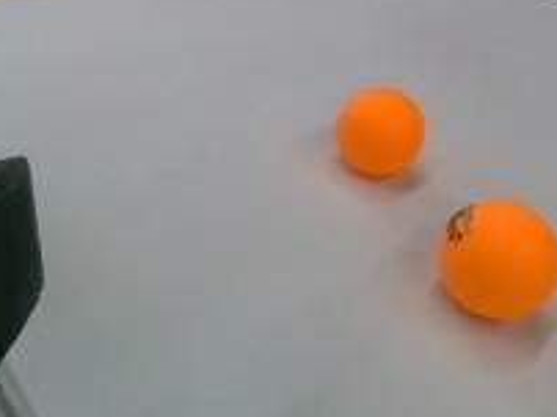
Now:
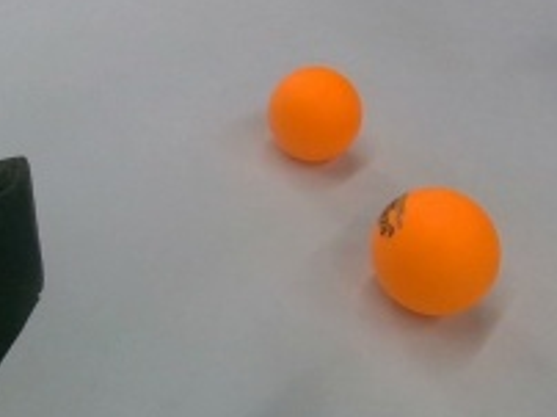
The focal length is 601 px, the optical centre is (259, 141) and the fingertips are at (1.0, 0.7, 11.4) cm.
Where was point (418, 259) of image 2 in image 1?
[484, 264]
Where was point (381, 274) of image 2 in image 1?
[447, 278]
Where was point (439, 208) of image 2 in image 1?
[505, 217]
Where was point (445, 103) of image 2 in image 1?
[501, 127]
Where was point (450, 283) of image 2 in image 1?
[515, 288]
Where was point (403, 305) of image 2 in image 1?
[468, 308]
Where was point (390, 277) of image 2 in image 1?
[455, 281]
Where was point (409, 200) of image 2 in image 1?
[476, 209]
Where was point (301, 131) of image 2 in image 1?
[368, 146]
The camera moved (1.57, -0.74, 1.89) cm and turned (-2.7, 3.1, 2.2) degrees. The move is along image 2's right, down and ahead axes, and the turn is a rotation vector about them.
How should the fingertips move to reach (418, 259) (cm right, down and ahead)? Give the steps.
In image 1: (484, 264)
Lens distortion: small
With the camera's turn undone = (484, 264) rotated by (2.7, -3.1, -2.2) degrees = (450, 225)
Shift in y = 225 − 259 = -34 px
Pixels from centre = 225 − 141 = 84 px
Depth = (focal length × move down − pixels from centre × move ahead) / shift = (601 × (-0.74) − 84 × 1.89) / (-34) = (-444.74 − 158.76) / (-34) = -603.5 / (-34) = 17.8 cm
Right of the camera = (x − centre x) × depth / focal length = (418 − 259) × 17.8 / 601 = 4.7 cm
Down from the camera = (y − centre y) × depth / focal length = (259 − 141) × 17.8 / 601 = 3.5 cm
From the fingertips = (right, down, depth) − fingertips = (4.7, 3.5, 17.8) − (1.0, 0.7, 11.4) = (3.7, 2.8, 6.4) cm
Between the fingers? no
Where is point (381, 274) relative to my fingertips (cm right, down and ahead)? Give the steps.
In image 1: (447, 278)
Lens distortion: small
With the camera's turn undone = (447, 278) rotated by (2.7, -3.1, -2.2) degrees = (415, 240)
Shift in x = 415 − 381 = 34 px
Pixels from centre = 415 − 259 = 156 px
Depth = (focal length × move right − pixels from centre × move ahead) / shift = (601 × 1.57 − 156 × 1.89) / 34 = (943.57 − 294.84) / 34 = 648.73 / 34 = 19.1 cm
Right of the camera = (x − centre x) × depth / focal length = (381 − 259) × 19.1 / 601 = 3.9 cm
Down from the camera = (y − centre y) × depth / focal length = (274 − 141) × 19.1 / 601 = 4.2 cm
From the fingertips = (right, down, depth) − fingertips = (3.9, 4.2, 19.1) − (1.0, 0.7, 11.4) = (2.9, 3.5, 7.7) cm
Between the fingers? no
